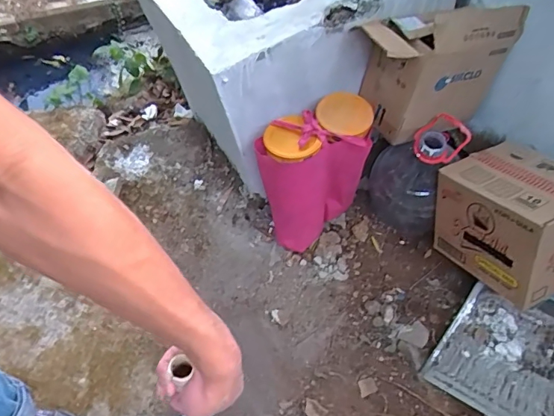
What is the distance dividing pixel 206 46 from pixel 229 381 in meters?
0.80

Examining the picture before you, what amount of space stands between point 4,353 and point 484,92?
1293 millimetres

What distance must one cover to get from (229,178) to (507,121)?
763 mm

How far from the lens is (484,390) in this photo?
106.5 centimetres

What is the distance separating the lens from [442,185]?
43.17 inches

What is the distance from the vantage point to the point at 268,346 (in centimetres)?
110.8

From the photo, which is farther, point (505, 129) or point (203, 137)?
point (203, 137)

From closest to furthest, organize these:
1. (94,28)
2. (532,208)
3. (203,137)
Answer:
(532,208), (203,137), (94,28)

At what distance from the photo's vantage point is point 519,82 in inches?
43.61

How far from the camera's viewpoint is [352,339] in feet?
3.81

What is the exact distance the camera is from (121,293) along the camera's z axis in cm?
30.4

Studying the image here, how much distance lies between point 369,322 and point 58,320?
0.75 m

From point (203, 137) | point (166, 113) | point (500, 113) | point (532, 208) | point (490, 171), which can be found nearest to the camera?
point (532, 208)

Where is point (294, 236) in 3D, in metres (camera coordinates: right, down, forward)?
(0.045, 0.073, 1.184)

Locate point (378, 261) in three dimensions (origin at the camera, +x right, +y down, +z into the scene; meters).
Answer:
(0.277, 0.147, 1.265)

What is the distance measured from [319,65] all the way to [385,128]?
22.7cm

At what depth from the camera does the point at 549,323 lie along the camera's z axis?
44.62 inches

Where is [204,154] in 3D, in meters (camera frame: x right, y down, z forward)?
(-0.227, -0.165, 1.438)

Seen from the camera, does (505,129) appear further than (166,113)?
No

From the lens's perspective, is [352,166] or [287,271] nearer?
[352,166]

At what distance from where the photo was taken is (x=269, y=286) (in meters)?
1.20

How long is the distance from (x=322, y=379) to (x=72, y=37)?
1.94 meters

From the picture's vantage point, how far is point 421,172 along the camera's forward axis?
115.5cm
